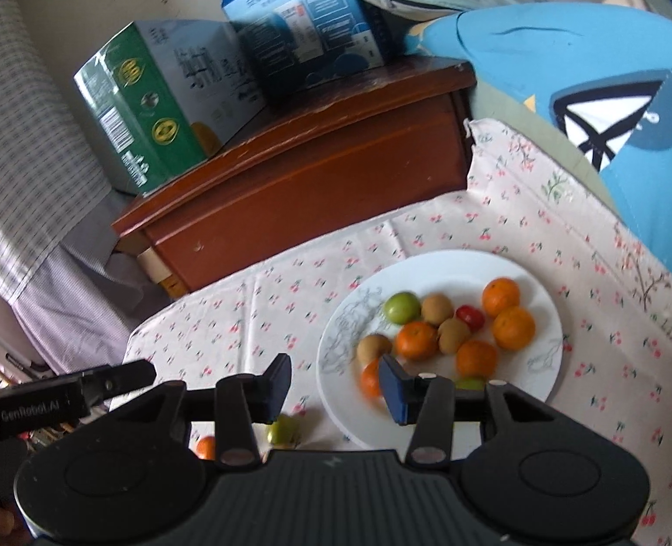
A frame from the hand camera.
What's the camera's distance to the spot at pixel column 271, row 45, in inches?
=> Roughly 18.2 inches from the viewpoint.
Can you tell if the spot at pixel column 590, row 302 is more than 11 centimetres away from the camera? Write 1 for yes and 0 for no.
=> 1
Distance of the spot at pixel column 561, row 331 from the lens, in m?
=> That's 0.198 metres.
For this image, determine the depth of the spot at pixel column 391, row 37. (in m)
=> Close to 0.443 metres.
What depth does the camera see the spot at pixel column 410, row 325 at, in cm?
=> The depth is 24.9 centimetres.
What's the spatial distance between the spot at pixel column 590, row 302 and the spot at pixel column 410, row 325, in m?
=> Just about 0.161 metres.
